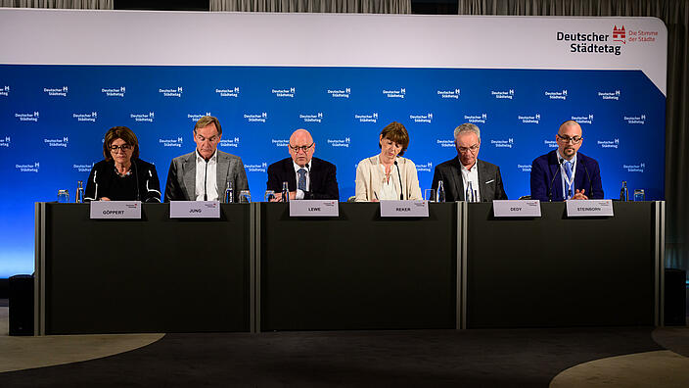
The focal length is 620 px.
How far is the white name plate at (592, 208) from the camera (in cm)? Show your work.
Edge pixels: (565, 208), (613, 208)
Real size across the line of sight ≈ 30.5 cm
Apparent size = 613 − 565 = 48 px
Depth = focal length × real size / apparent size = 620 × 30.5 / 48 = 394.0 cm
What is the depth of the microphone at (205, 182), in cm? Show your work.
Edge pixels: (206, 160), (205, 201)
Real size across the line of sight ≈ 36.5 cm
Apparent size = √((206 − 205)² + (201 − 160)²) = 41 px
Depth = focal length × real size / apparent size = 620 × 36.5 / 41 = 552.0 cm
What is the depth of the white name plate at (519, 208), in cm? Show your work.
Edge pixels: (492, 208), (540, 208)
Real size across the line of sight ≈ 30.5 cm
Apparent size = 540 − 492 = 48 px
Depth = focal length × real size / apparent size = 620 × 30.5 / 48 = 394.0 cm
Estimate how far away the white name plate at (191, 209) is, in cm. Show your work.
Edge pixels: (169, 209), (220, 209)
Real size across the line of sight ≈ 31.2 cm
Apparent size = 220 − 169 = 51 px
Depth = focal length × real size / apparent size = 620 × 31.2 / 51 = 379.3 cm
